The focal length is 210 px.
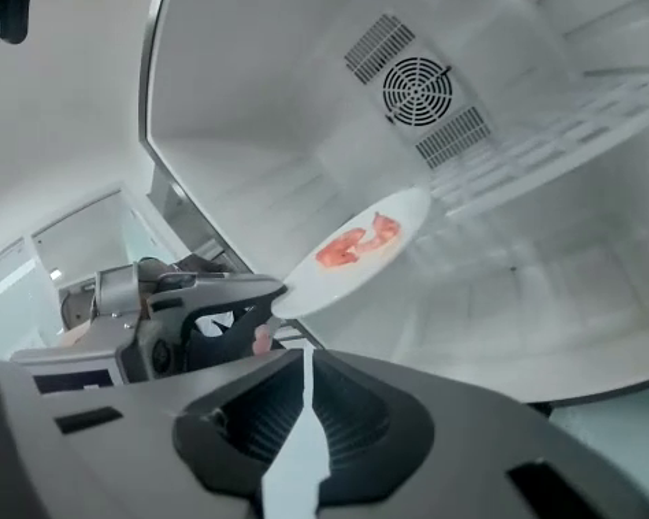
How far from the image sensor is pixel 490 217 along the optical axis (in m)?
0.238

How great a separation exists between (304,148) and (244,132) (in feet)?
0.316

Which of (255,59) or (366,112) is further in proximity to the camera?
(366,112)

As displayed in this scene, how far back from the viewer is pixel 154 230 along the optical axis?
1.374 meters

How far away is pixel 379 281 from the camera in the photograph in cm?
31.0

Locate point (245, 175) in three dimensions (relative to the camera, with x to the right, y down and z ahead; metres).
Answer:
(-0.091, -0.097, 0.219)

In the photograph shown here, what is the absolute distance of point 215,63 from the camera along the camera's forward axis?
126 mm

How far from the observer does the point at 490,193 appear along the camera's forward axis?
222 mm

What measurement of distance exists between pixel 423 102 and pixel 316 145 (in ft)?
0.533

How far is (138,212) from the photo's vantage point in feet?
4.321

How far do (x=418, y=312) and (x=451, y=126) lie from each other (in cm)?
25.8

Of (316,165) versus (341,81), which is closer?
(341,81)

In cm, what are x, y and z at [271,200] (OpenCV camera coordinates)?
(-6.2, -7.0, 23.3)

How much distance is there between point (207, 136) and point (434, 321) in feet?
1.235

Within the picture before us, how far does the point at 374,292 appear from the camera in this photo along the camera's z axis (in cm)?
29.6

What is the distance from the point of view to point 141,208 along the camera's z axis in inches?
52.69

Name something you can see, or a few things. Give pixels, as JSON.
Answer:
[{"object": "plate", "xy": [358, 251]}]
